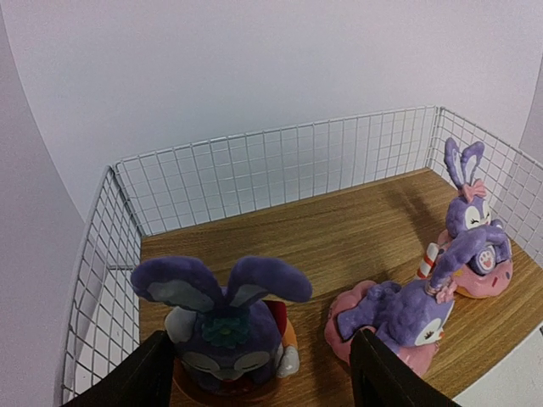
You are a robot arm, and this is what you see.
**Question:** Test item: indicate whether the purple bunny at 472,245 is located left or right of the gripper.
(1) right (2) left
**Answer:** 1

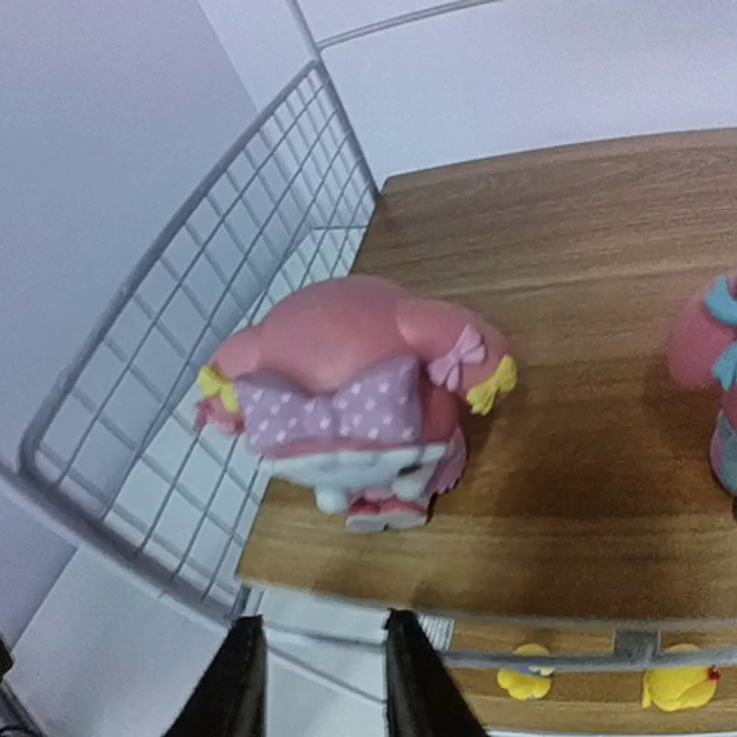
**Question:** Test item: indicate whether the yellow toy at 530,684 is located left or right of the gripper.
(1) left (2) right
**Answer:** 2

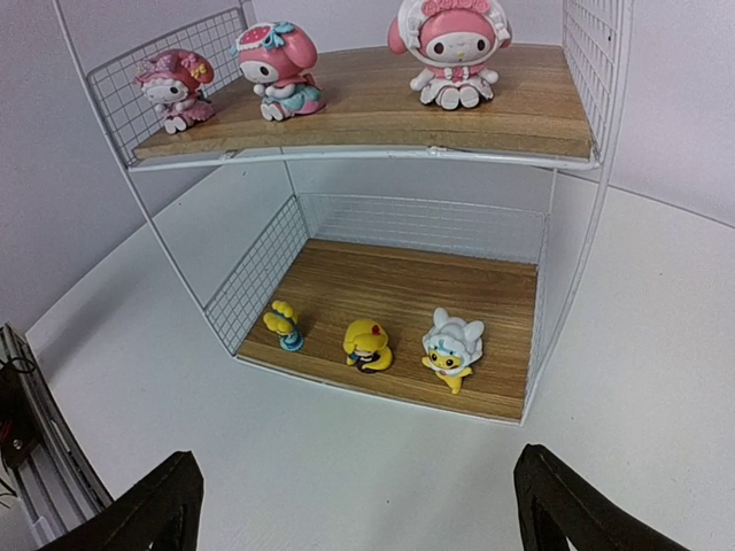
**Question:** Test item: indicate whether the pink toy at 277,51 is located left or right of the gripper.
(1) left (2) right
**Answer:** 1

